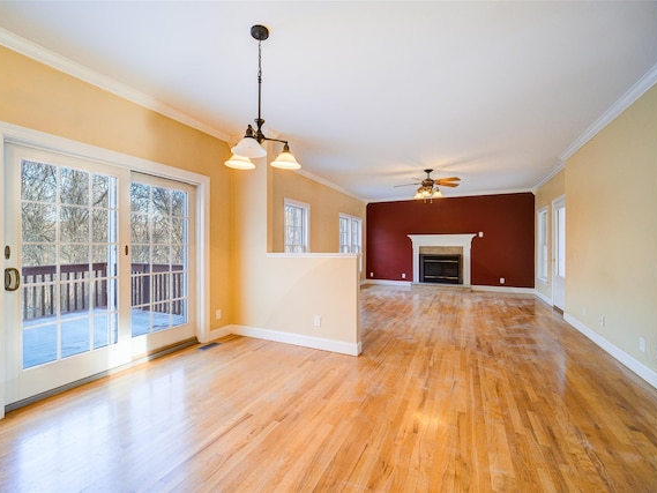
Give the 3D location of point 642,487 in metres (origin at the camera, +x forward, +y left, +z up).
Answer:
(1.53, -1.59, -1.23)

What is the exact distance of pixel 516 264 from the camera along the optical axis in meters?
7.73

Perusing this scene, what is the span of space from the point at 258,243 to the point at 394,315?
9.33ft

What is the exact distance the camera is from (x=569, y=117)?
3470 millimetres

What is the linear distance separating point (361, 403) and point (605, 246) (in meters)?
3.48

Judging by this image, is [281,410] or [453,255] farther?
[453,255]

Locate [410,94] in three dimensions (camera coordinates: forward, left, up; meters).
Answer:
(2.91, -0.81, 1.51)

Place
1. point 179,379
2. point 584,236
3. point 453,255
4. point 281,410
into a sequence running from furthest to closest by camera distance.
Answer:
point 453,255, point 584,236, point 179,379, point 281,410

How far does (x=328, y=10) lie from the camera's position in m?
1.85

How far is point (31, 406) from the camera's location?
216 cm

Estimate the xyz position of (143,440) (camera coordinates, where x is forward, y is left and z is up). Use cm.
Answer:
(181, 117, -122)

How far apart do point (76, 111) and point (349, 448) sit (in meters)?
3.34

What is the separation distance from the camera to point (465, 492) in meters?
1.48

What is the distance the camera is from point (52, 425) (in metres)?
1.94

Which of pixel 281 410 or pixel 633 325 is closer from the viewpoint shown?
pixel 281 410

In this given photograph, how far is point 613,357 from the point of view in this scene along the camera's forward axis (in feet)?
10.8

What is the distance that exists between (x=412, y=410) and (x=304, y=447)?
0.90m

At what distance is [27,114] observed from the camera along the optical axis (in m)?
2.13

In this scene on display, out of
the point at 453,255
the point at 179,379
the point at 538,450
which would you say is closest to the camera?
the point at 538,450

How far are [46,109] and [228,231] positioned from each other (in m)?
2.13

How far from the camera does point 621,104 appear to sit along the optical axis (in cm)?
311

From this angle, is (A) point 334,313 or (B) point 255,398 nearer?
(B) point 255,398

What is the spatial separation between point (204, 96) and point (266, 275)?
7.07ft
